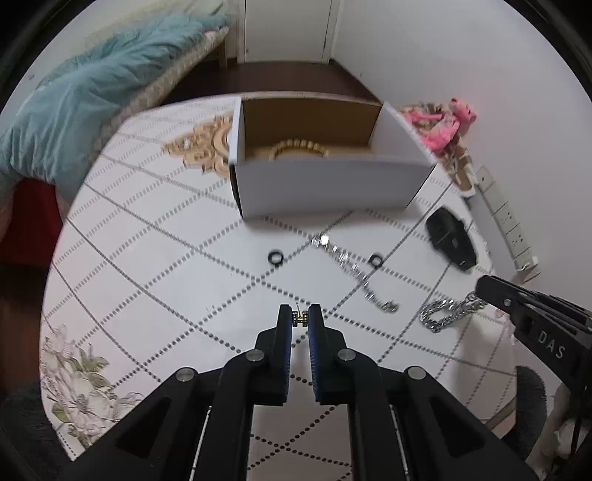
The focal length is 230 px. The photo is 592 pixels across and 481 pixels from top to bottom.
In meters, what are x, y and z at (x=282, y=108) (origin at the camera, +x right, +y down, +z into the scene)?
(-0.017, -0.163, 0.222)

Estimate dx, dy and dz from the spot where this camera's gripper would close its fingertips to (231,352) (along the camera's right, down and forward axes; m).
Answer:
(-0.050, 0.041, 0.024)

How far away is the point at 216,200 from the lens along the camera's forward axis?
0.717 feet

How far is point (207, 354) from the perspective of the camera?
0.495ft

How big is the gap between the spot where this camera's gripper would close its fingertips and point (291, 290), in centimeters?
5.2

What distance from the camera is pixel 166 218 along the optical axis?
20.3cm

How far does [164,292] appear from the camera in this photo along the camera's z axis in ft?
0.554

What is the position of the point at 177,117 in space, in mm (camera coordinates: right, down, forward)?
(-207, -229, 300)

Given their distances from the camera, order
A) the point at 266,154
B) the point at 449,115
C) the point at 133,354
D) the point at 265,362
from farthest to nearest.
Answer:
the point at 449,115
the point at 266,154
the point at 133,354
the point at 265,362

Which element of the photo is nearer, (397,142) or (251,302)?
(251,302)

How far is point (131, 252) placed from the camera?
0.596 ft

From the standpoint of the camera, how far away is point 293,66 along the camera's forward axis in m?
1.641

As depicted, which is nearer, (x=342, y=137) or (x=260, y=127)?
(x=260, y=127)

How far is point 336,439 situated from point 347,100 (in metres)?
0.338

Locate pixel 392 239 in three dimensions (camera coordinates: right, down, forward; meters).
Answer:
(0.096, -0.012, 0.216)

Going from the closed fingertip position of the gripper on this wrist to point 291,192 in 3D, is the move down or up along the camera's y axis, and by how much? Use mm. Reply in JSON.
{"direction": "up", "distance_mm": 84}

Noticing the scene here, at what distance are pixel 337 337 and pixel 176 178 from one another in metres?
0.245

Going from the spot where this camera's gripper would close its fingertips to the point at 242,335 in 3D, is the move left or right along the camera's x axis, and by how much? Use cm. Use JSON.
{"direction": "left", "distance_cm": 4.2}

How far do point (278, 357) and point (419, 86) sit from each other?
4.269ft

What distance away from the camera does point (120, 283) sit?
0.165 meters

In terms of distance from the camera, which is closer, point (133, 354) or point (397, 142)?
point (133, 354)

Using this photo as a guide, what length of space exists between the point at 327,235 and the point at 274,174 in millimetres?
78

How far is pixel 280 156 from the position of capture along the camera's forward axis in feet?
0.836

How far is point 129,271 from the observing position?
173 mm

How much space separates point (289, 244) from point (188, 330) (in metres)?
0.115

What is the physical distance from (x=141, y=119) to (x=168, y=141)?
14.5 cm

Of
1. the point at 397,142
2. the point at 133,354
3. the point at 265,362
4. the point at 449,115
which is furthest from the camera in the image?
the point at 449,115
